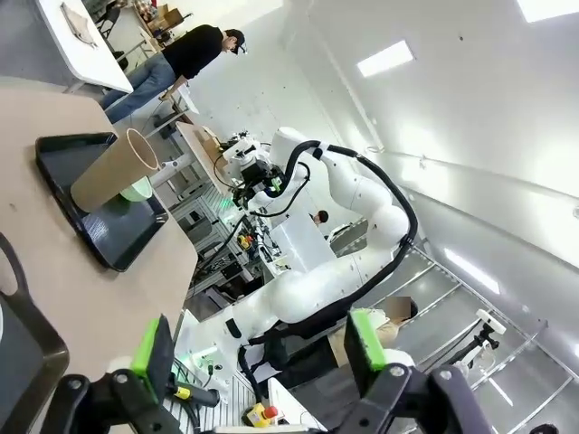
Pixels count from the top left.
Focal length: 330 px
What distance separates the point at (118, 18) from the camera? Estimated at 335cm.
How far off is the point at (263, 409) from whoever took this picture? Its depth is about 95cm.
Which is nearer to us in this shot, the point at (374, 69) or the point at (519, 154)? I'd say the point at (519, 154).
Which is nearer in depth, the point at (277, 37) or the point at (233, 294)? It looks like the point at (233, 294) is nearer.
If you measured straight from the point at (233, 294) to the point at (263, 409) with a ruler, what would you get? Close to 209cm.
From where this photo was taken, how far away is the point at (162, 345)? Depth: 12cm.
